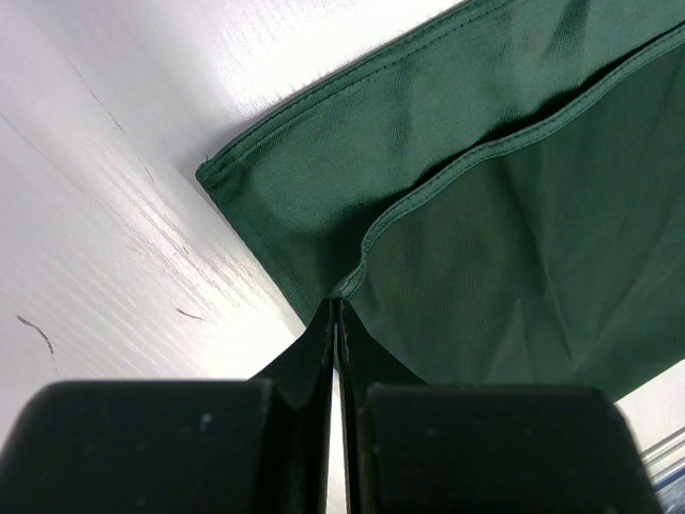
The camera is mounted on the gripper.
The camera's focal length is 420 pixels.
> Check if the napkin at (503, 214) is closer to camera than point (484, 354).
yes
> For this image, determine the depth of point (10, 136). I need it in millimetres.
The depth is 125 millimetres.
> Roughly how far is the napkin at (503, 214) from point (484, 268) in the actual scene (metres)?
Straight line: 0.028 metres.
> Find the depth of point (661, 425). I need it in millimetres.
It's about 335 millimetres away.
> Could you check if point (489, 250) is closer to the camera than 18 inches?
yes
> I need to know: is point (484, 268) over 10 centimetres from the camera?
yes
